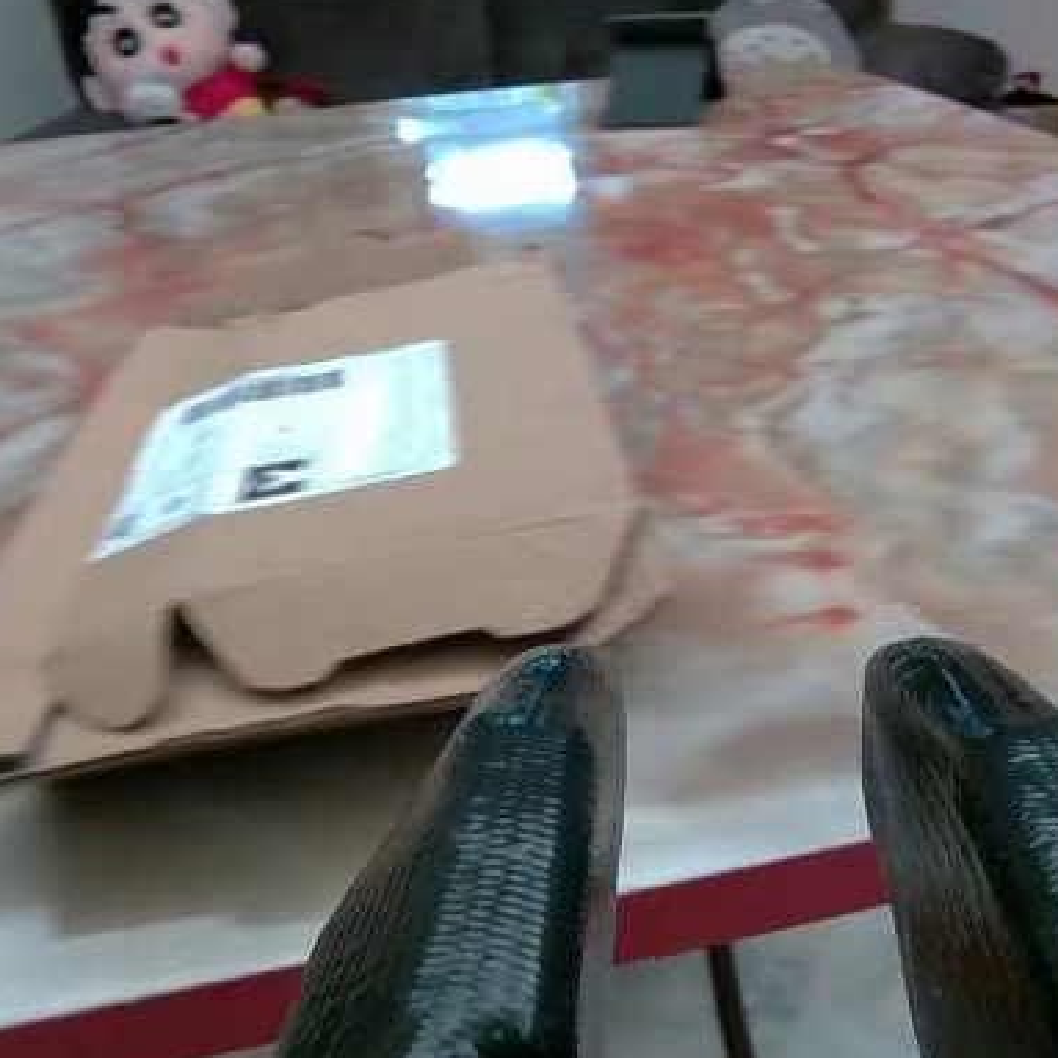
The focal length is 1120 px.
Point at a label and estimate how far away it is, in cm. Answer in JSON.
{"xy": [313, 429], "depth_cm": 33.8}
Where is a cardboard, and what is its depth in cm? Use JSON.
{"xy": [374, 600], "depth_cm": 25.2}
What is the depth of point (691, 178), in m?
0.648
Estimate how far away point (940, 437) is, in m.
0.345
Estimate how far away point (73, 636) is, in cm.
25.9
